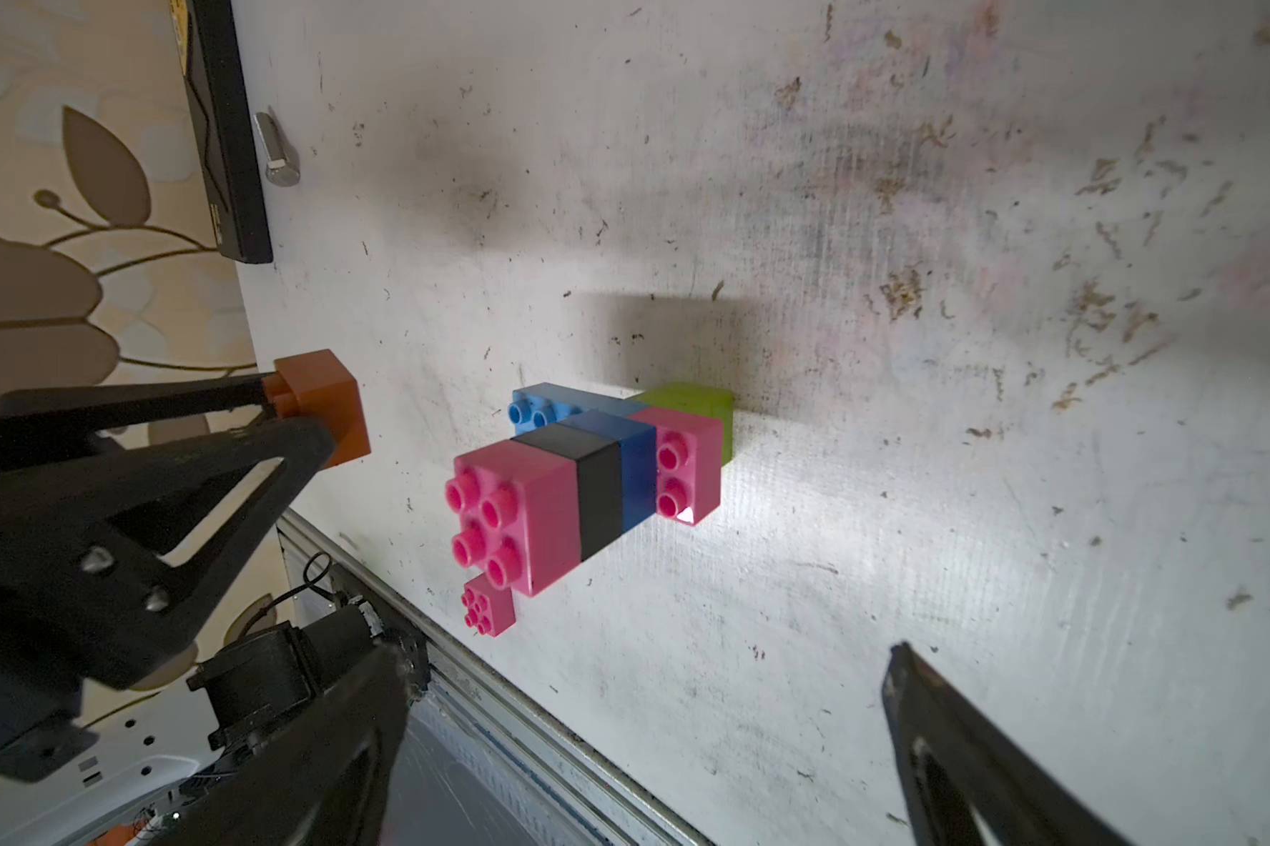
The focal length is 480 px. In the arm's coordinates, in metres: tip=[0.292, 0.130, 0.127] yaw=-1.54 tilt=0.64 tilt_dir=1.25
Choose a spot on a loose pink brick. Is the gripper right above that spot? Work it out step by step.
Loose pink brick: pixel (488, 604)
Going straight down, the gripper lands at: (825, 477)
Offset right in the image ≈ -0.215 m
Offset up in the image ≈ -0.137 m
Image right, in the arm's axes = (cos(yaw), sin(yaw)) = (cos(-1.54), sin(-1.54)) = (0.031, -1.000)
Image up, in the arm's axes = (-sin(yaw), cos(yaw)) = (1.000, 0.031)
Move = offset right × image right + offset up × image up = -0.215 × (0.031, -1.000) + (-0.137) × (1.000, 0.031) = (-0.144, 0.211) m
Goal = tip + move = (0.292, 0.130) + (-0.144, 0.211) = (0.148, 0.341) m
Length of the move = √((-0.144)² + 0.211²) = 0.255 m
Lined up (within 0.02 m)? 0.255 ≥ 0.02, so no
